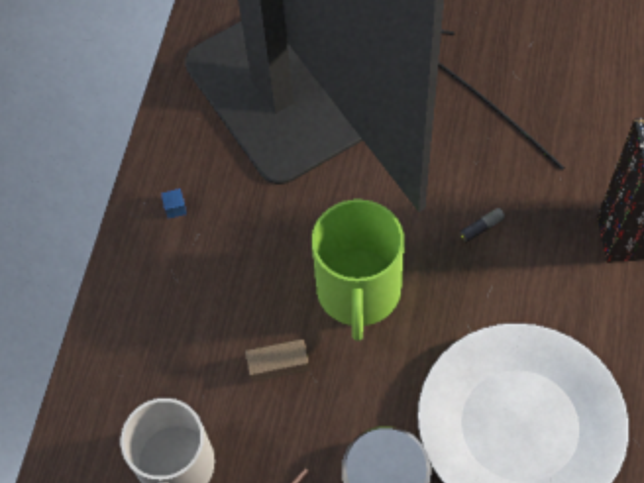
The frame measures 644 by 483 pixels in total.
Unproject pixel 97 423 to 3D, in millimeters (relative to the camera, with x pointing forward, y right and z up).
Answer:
(1181, -233, -188)

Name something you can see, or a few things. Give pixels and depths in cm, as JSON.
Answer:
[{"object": "box", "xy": [277, 360], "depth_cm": 117.9}, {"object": "can", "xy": [385, 472], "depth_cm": 111.3}]

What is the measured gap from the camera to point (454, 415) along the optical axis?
1.164m

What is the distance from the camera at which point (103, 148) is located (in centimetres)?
206.7

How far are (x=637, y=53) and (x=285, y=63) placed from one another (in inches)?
16.28

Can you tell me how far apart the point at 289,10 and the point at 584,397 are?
48.7 cm

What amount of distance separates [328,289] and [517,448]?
0.242 m

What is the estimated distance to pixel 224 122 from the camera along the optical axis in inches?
52.26

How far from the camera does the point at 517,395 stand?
46.23 inches

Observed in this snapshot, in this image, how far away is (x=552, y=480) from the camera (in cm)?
113.3

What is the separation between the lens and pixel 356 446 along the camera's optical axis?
3.690 feet

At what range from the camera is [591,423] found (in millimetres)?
1154

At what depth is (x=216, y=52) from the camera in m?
1.369

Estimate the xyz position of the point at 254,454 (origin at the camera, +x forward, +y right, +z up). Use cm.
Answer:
(116.0, -6.8, -21.5)
